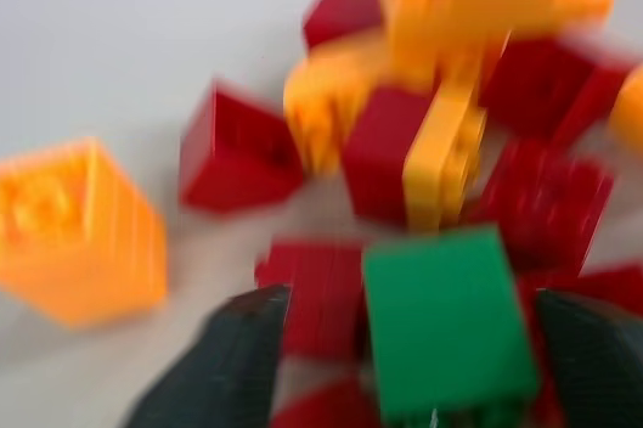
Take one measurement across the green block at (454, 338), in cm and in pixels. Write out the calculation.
True size ≈ 3.2 cm
Edges: (373, 351), (525, 327)
Size in the image = sqrt((525 - 373)^2 + (351 - 327)^2) = 154 px
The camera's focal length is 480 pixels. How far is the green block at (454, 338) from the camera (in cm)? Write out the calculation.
Depth = focal length * true size / size in the image = 480 * 3.2 / 154 = 10.0 cm
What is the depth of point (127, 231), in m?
0.137
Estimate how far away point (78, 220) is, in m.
0.126
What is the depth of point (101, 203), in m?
0.126
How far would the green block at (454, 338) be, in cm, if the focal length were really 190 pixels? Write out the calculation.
Depth = focal length * true size / size in the image = 190 * 3.2 / 154 = 3.9 cm
